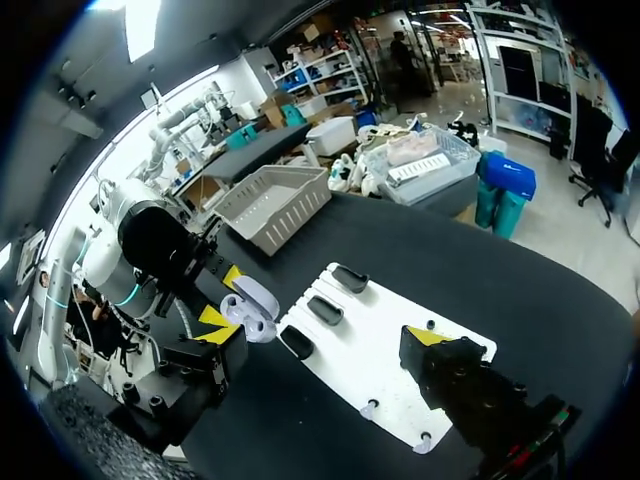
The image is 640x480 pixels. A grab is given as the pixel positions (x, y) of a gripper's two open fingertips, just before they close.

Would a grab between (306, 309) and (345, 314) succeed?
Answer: No

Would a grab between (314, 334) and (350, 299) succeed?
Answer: Yes

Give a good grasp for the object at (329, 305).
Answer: [[319, 327], [340, 302]]

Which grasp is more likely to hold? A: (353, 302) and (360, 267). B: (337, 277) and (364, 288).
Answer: A

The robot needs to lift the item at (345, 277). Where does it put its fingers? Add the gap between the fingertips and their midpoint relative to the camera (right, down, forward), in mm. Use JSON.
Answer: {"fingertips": [[343, 296], [360, 271]], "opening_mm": 48, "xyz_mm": [43, 50, 317]}

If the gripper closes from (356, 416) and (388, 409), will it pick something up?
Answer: Yes

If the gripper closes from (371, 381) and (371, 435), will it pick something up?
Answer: Yes

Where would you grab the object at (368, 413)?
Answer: [[357, 405], [385, 410]]

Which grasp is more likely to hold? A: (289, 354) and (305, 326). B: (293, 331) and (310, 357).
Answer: A

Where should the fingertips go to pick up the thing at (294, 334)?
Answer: [[290, 356], [313, 331]]

